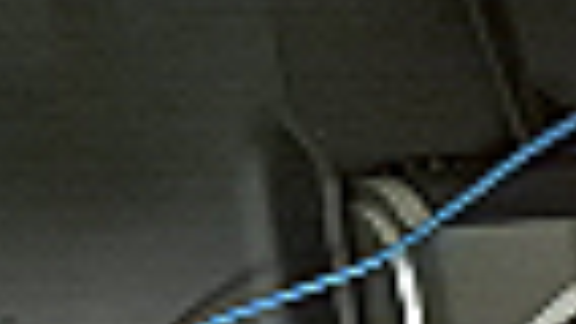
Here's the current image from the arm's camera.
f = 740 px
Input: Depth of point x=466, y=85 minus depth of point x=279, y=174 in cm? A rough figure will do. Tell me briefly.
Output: With point x=279, y=174 set to zero depth, point x=466, y=85 sits at 11 cm.
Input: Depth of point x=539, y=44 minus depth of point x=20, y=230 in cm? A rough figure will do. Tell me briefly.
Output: With point x=20, y=230 set to zero depth, point x=539, y=44 sits at 13 cm.
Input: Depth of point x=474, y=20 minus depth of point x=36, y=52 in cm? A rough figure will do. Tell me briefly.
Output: With point x=36, y=52 set to zero depth, point x=474, y=20 sits at 14 cm.
